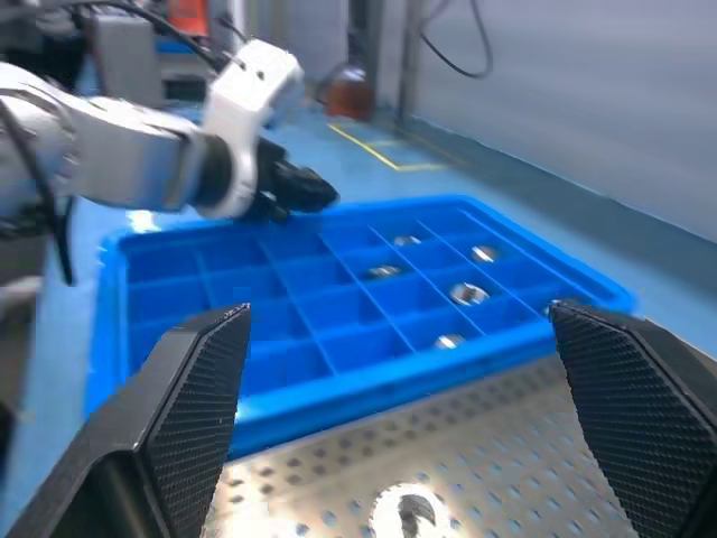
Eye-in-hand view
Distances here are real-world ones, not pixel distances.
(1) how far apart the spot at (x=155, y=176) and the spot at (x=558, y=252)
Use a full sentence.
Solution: The 3D distance between the spot at (x=155, y=176) and the spot at (x=558, y=252) comes to 33.0 cm.
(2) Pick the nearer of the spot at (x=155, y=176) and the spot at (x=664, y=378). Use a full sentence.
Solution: The nearer to the camera, of the spot at (x=155, y=176) and the spot at (x=664, y=378), is the spot at (x=664, y=378).
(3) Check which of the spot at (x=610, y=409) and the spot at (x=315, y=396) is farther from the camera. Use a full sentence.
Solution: Depth comparison of the spot at (x=610, y=409) and the spot at (x=315, y=396): the farther is the spot at (x=315, y=396).
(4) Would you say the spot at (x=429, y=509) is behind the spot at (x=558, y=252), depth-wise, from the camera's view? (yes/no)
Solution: no
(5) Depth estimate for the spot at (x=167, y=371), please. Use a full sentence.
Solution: The camera sees the spot at (x=167, y=371) at a depth of 6.9 cm.
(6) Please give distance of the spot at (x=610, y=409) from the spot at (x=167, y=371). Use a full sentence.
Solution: In the real scene, the spot at (x=610, y=409) and the spot at (x=167, y=371) are separated by 7.8 cm, point to point.
